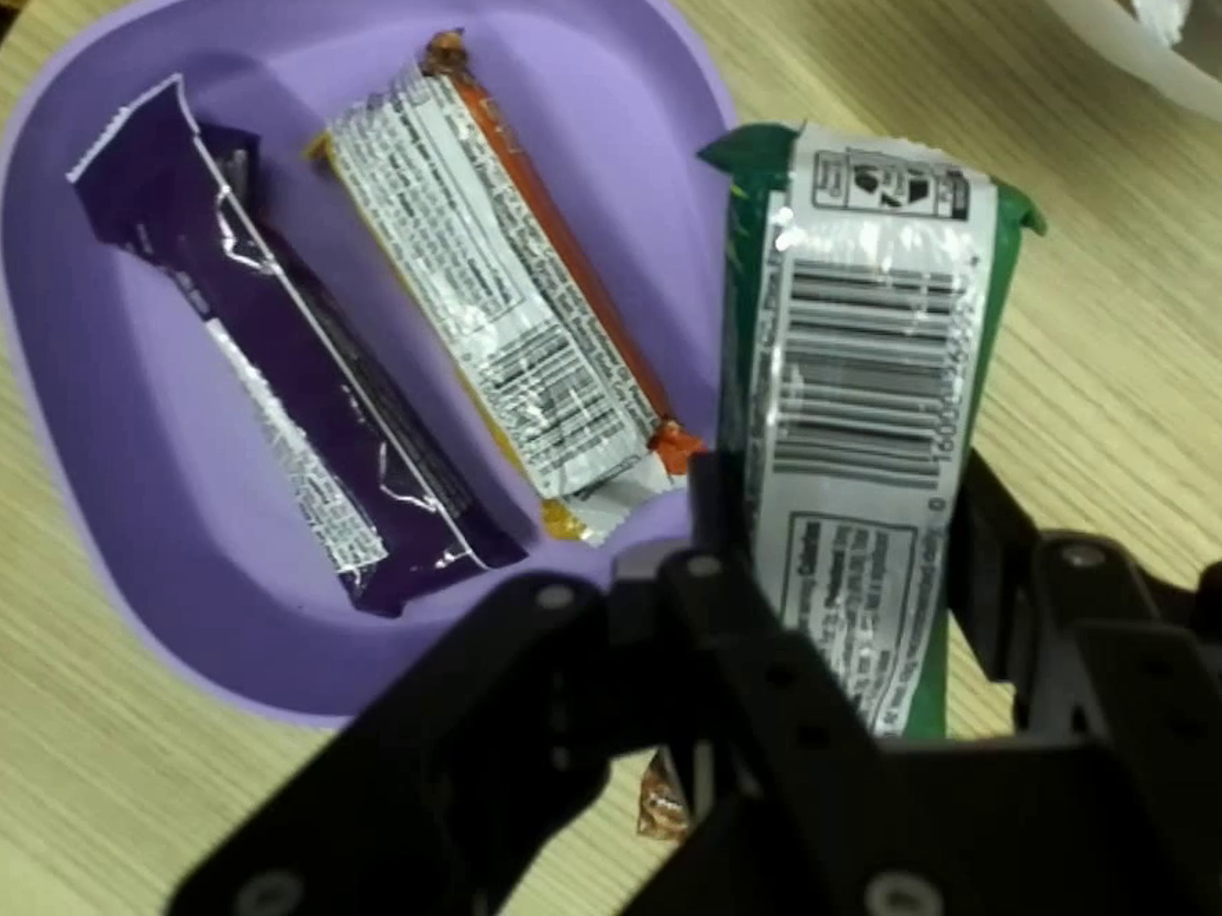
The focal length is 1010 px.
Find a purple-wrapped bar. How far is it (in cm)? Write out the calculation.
Pixel: (404, 530)
Edges: (126, 108), (435, 588)
Size in the image = sqrt((435 - 126)^2 + (588 - 108)^2) = 571 px
Actual size: about 13.8 cm
Depth = focal length * actual size / size in the image = 1010 * 13.8 / 571 = 24.4 cm
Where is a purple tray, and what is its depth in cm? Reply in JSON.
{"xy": [288, 32], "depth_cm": 24.6}
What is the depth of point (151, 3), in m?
0.23
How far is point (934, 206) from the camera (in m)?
0.14
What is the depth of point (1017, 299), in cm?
26.0
